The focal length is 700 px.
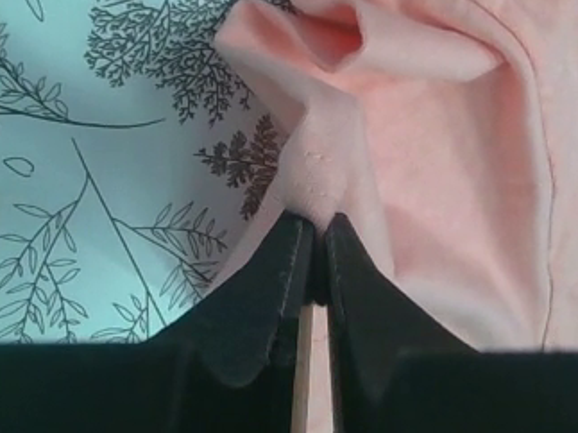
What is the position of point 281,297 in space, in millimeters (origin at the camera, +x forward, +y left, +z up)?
(97, 1, -11)

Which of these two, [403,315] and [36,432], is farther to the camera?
[403,315]

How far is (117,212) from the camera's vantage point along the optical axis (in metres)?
0.182

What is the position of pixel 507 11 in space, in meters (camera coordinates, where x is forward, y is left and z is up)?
(0.182, -0.059, 0.055)

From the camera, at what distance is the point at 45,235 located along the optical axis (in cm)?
17.7

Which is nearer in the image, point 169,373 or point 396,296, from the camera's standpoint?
point 169,373

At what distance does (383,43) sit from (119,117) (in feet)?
0.220

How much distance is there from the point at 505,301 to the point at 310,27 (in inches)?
4.85

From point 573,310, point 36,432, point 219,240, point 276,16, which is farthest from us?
point 573,310

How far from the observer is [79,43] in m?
0.161

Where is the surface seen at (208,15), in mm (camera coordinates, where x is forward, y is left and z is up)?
(170, 20, 50)

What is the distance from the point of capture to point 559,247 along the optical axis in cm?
25.2

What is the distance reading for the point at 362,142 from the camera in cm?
16.7

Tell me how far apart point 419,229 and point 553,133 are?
53mm

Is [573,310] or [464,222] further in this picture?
[573,310]

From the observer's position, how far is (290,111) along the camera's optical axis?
170mm

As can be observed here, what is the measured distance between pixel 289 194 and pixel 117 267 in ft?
0.198

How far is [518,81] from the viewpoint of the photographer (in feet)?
0.629

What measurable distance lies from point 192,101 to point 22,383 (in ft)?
0.487

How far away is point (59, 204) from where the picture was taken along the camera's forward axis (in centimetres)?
17.5

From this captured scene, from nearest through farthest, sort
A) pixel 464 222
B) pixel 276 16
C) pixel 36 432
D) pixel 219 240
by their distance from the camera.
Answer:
1. pixel 36 432
2. pixel 276 16
3. pixel 219 240
4. pixel 464 222

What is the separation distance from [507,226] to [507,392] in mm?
203

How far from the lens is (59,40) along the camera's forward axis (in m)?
0.159
